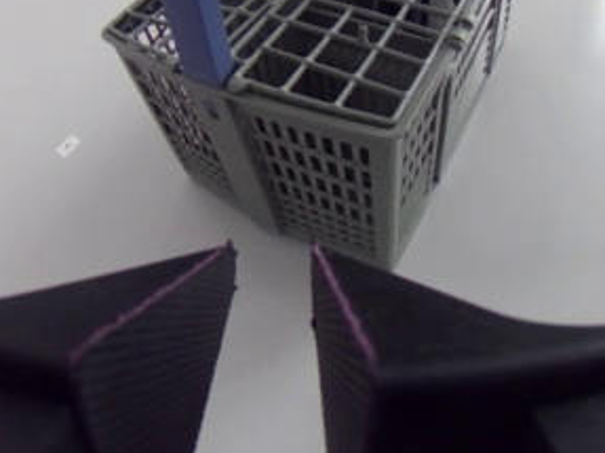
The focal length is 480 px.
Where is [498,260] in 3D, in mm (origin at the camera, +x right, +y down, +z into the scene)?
(103, 21, 240)

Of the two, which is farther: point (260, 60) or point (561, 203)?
point (561, 203)

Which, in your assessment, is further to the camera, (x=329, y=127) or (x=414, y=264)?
(x=414, y=264)

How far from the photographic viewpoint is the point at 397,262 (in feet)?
0.796

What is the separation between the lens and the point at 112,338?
4.8 centimetres

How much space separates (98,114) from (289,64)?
0.228m

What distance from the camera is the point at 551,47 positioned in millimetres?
304

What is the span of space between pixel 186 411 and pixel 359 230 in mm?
149

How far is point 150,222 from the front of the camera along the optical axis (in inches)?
11.16

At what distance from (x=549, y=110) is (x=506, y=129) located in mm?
36

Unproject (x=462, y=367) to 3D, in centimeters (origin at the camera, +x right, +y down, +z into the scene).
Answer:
(1.4, 1.3, 3.9)

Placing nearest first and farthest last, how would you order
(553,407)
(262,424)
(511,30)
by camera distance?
(553,407) → (262,424) → (511,30)

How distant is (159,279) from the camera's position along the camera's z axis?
71 millimetres

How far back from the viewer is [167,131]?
247 millimetres

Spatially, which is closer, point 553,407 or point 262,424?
point 553,407

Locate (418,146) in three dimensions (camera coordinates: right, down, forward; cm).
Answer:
(4.4, -2.9, 17.5)

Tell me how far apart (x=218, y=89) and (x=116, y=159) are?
17.6 centimetres

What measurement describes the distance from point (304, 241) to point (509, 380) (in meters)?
0.223

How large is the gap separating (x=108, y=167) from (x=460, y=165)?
23.1 centimetres

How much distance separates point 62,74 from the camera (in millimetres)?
374

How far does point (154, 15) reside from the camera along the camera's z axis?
0.197 metres

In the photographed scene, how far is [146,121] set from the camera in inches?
12.83

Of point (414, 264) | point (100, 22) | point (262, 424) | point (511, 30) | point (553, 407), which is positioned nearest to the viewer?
point (553, 407)
